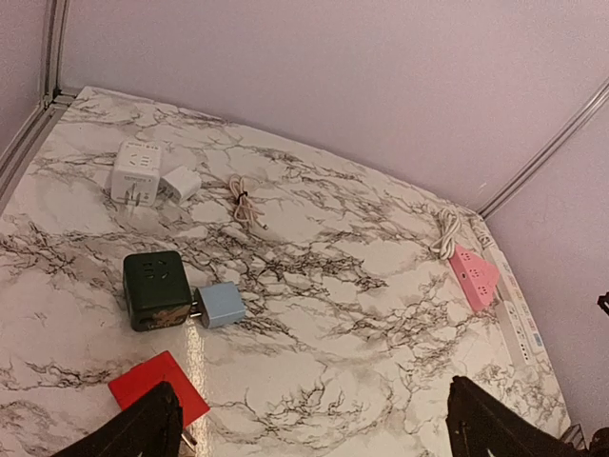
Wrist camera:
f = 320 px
Farther from the gripper's fingertips: the white cube at pixel (135, 171) or the light blue charger at pixel (222, 305)?
white cube
which one's closer to the fingertips, the dark green cube at pixel (155, 289) or the small white charger at pixel (180, 182)?
dark green cube
